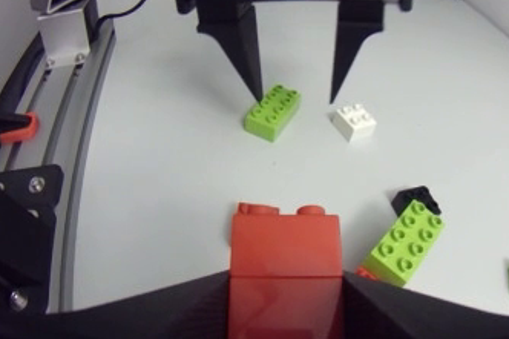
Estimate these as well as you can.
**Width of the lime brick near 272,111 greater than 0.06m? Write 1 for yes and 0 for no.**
0

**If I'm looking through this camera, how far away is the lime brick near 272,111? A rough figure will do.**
Approx. 0.33m.

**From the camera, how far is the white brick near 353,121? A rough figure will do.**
Approx. 0.34m.

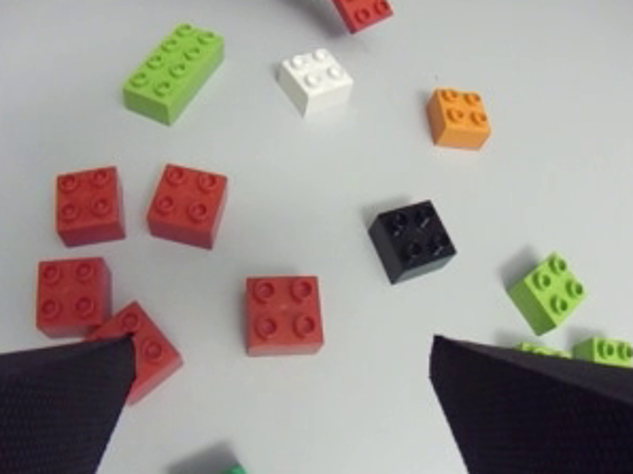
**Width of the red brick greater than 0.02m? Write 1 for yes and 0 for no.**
1

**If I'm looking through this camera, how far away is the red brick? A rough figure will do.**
Approx. 0.20m.

